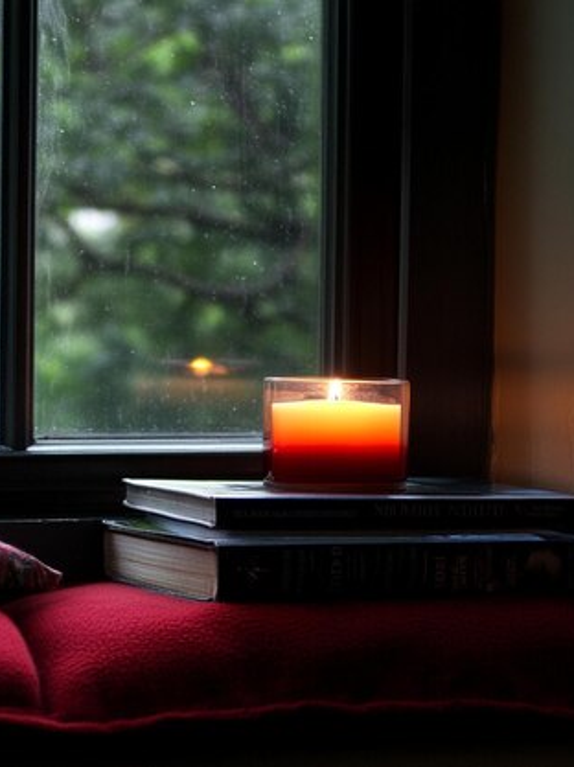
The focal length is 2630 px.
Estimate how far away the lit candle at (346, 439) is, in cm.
163.8
